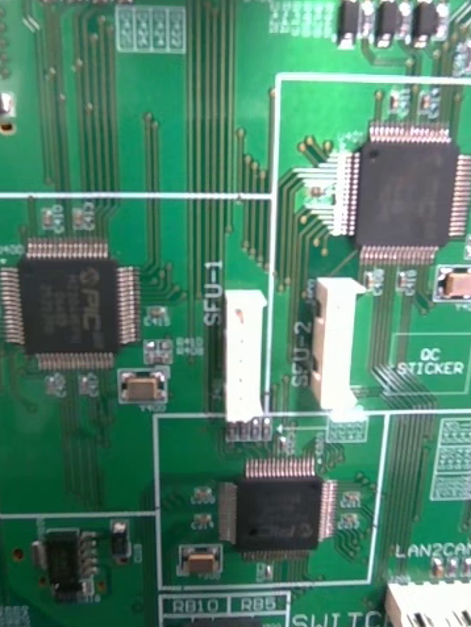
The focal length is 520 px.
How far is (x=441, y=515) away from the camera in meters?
0.06

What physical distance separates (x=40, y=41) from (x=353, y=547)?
0.06m

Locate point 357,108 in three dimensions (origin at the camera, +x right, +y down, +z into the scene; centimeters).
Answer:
(1.2, -1.9, 5.0)

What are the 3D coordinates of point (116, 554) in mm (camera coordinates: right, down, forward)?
(-14, 28, 60)

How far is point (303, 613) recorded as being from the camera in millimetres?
65

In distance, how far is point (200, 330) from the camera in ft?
0.18

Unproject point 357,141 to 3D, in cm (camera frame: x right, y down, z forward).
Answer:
(1.2, -1.7, 5.0)

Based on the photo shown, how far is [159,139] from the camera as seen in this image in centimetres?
4.9

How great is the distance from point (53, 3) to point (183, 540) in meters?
0.06

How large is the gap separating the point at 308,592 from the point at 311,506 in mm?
13

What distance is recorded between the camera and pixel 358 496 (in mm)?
61

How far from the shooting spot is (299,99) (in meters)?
0.05

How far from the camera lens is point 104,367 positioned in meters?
0.05

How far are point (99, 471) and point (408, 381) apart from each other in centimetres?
3.6

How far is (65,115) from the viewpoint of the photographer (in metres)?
0.05

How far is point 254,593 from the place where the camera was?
0.208 ft

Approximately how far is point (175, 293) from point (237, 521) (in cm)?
2.8
